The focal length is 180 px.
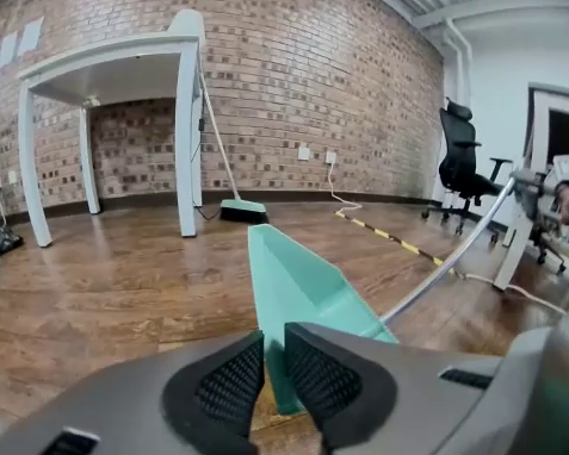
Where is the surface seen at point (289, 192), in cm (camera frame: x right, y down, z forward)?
(3.8, -26.8, 135.9)

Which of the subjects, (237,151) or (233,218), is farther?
(237,151)

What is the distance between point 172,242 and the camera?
589 mm

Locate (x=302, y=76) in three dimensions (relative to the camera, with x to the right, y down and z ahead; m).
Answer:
(0.150, -1.083, 1.096)

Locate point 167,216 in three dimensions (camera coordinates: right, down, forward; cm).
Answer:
(-62.7, -7.0, 85.2)

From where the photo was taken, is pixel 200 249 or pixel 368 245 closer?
pixel 200 249

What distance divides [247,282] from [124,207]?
1111mm

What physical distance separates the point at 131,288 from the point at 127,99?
108.8 cm

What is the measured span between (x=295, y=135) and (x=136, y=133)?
3.447 feet

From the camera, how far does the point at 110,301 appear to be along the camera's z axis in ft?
0.92

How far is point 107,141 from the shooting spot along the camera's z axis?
755 mm

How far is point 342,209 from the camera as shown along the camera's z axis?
4.280 ft

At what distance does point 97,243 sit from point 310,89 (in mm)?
1573

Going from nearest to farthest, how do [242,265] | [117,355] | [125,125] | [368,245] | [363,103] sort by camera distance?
1. [117,355]
2. [242,265]
3. [368,245]
4. [125,125]
5. [363,103]

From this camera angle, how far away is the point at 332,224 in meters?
0.93

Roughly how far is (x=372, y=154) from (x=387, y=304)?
1563 mm

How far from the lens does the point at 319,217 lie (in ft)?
3.43

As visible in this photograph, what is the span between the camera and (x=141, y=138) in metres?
0.85

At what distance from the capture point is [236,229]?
76.5 cm

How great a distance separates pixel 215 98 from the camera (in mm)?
946

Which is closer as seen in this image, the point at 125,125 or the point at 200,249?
the point at 200,249

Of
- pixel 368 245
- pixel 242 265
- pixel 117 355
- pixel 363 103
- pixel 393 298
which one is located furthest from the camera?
pixel 363 103

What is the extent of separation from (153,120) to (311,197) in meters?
1.24
